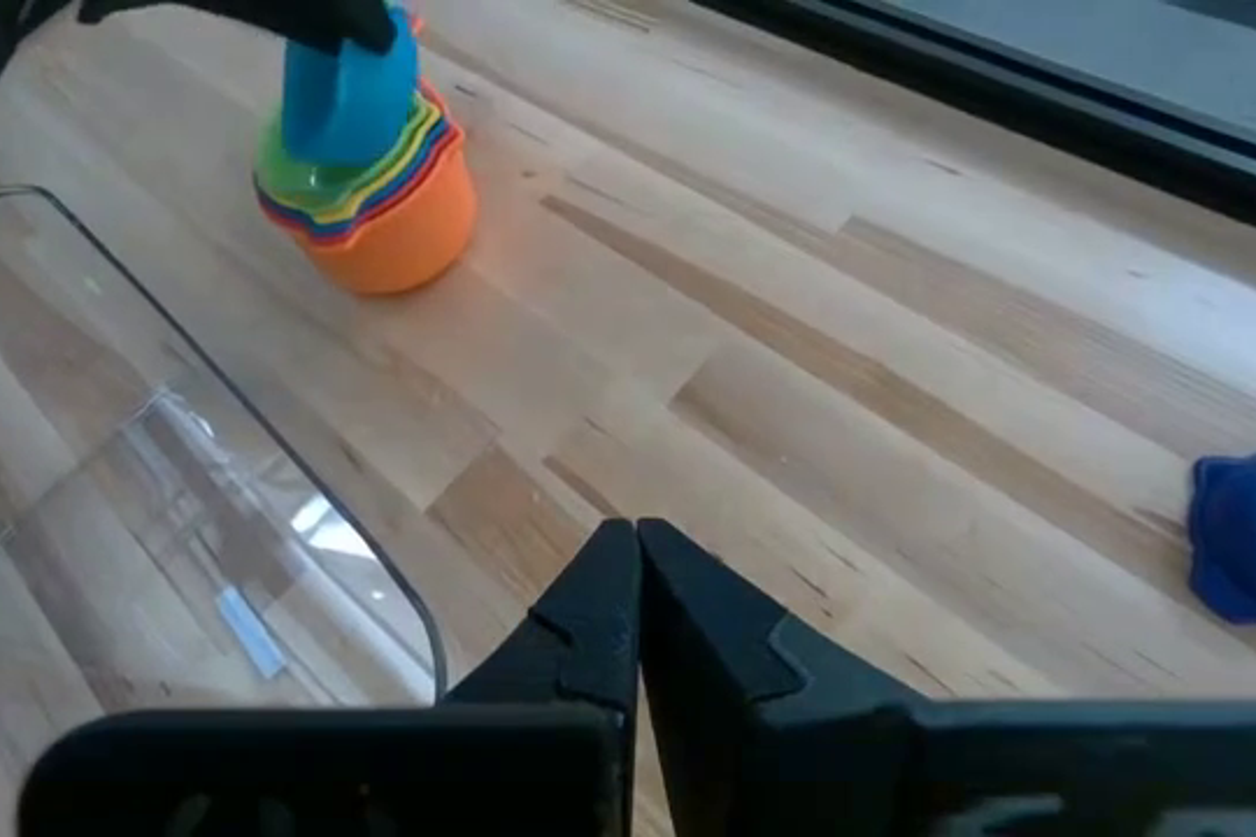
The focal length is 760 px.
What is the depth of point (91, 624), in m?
0.295
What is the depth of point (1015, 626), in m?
0.232
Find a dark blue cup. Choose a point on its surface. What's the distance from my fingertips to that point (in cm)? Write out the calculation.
Where the fingertips would meet: at (644, 548), depth ≈ 10.9 cm
Dark blue cup: at (1250, 535), depth ≈ 21.9 cm
Ahead = object depth − fingertip depth = 21.9 − 10.9 = 11.0 cm
Right of the fingertips ≈ 18.8 cm
Down from the fingertips ≈ 1.6 cm
Straight-line distance = √(ahead² + right² + down²) = √(11.0² + 18.8² + 1.6²) = 21.8 cm
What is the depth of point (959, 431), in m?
0.262
